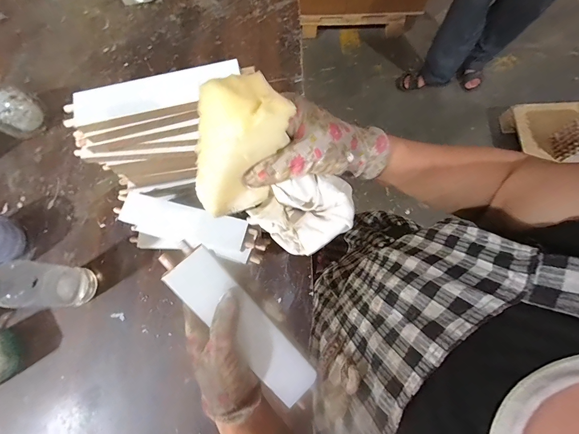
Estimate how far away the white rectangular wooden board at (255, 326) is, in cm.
29.9
